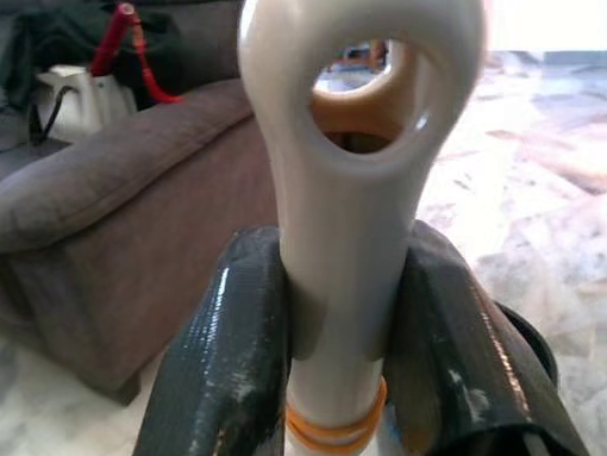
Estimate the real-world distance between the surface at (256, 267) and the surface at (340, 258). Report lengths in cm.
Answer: 1.3 centimeters
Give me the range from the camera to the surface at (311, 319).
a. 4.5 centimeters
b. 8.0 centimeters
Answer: b.
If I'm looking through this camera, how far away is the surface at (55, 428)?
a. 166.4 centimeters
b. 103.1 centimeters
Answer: b.
